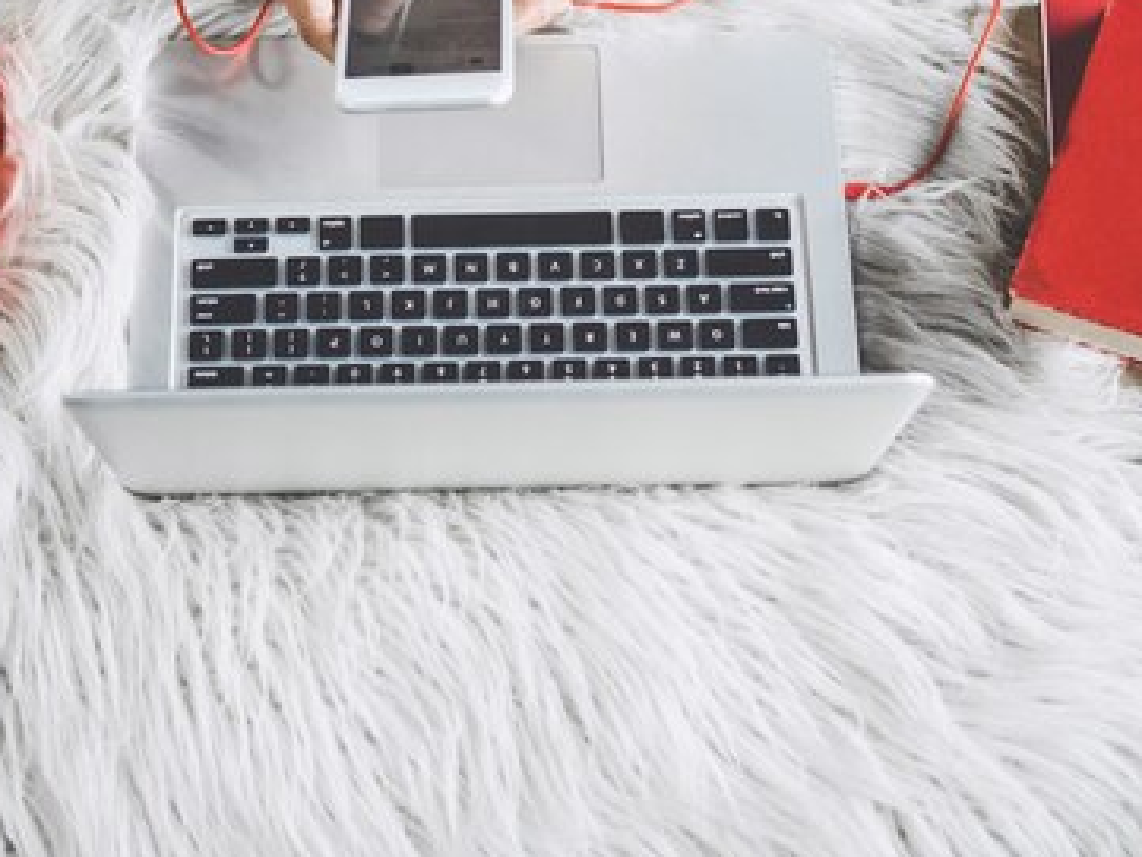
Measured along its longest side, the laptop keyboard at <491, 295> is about 27.7 centimeters.
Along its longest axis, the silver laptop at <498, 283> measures 31.7 centimeters.
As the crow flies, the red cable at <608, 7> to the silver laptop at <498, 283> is 16.6 centimeters.
